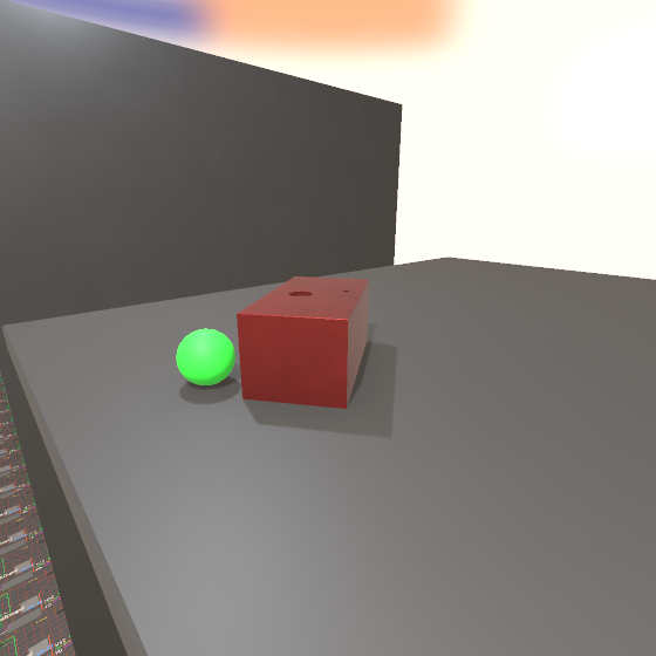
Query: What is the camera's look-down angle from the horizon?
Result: Approximately 17°
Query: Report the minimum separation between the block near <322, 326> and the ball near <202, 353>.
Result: Approximately 0.6 in
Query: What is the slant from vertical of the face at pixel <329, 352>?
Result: Approximately 0°
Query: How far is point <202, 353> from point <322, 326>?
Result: Approximately 3.6 in
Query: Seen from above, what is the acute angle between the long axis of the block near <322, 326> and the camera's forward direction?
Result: Approximately 11°
